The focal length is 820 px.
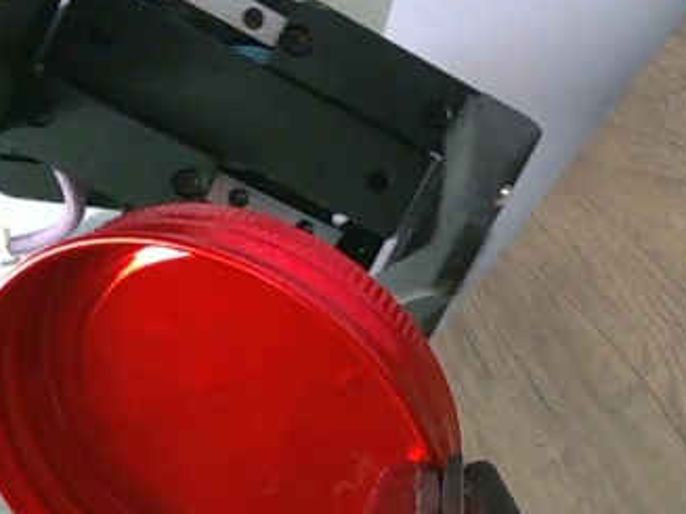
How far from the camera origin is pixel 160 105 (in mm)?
213

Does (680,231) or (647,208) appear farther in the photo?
(647,208)

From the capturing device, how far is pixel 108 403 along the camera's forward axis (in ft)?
0.390

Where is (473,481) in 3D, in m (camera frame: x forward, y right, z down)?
(0.086, 0.014, 0.023)

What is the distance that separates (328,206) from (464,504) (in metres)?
0.144

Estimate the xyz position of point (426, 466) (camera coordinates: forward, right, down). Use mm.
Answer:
(91, 9, 23)

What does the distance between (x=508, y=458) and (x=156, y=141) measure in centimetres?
43.1

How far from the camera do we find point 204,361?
110mm

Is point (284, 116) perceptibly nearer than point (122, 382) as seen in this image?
No

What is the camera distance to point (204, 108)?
21.4 centimetres

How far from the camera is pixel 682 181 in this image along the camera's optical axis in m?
0.543

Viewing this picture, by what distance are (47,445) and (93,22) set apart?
12.3 centimetres

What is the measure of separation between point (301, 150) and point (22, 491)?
0.388 feet

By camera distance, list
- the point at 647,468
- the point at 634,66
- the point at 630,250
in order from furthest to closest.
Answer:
the point at 634,66 → the point at 630,250 → the point at 647,468

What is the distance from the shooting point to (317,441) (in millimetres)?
109

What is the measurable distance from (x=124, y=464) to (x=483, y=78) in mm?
628

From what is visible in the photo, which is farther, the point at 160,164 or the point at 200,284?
the point at 160,164

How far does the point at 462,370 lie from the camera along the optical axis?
2.215 ft

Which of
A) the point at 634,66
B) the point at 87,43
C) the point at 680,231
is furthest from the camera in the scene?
the point at 634,66

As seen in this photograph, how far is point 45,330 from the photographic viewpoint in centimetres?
11.5

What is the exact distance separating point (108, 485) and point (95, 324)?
1.07 inches

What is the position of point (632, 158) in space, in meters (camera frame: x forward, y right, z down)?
(0.606, 0.222, -0.076)

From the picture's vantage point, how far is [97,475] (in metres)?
0.125
